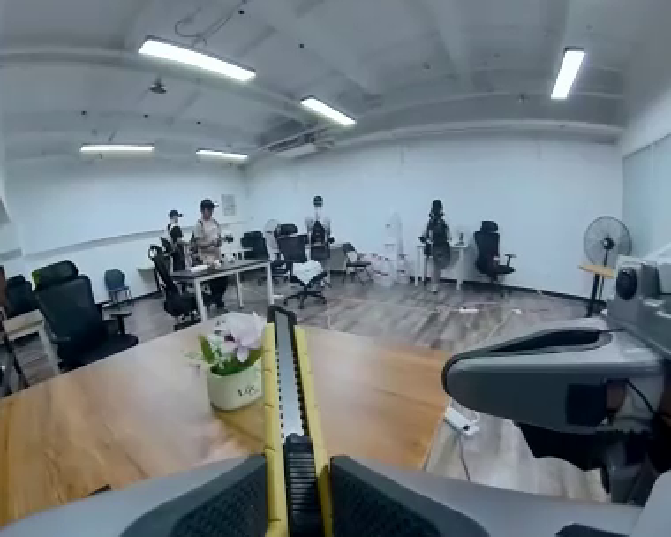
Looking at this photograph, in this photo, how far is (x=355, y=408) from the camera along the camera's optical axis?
47.3cm

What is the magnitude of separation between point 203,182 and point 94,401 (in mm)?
6587

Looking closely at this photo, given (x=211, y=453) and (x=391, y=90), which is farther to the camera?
(x=391, y=90)

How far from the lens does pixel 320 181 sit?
608.4 cm

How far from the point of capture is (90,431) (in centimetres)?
33.8

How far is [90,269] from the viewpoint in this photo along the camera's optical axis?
3.878 meters

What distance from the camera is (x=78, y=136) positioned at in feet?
10.140

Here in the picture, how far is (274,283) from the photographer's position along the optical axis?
4951 millimetres

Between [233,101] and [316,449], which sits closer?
[316,449]

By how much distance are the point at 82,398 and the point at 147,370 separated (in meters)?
0.204

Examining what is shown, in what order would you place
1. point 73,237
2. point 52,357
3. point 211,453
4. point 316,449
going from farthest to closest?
point 73,237 → point 52,357 → point 211,453 → point 316,449

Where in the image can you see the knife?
(290,412)

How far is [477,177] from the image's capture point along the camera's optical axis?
4665mm

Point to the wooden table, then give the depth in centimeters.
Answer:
[117, 412], 41.3 centimeters

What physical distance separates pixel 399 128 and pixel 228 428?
218.75 inches

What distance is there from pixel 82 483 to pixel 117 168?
612.1 cm

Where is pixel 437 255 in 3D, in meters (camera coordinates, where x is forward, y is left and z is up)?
(4.759, -1.790, 0.269)

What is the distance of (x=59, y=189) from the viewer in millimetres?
3340

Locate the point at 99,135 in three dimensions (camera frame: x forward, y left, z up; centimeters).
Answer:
(342.2, 378.2, 252.3)
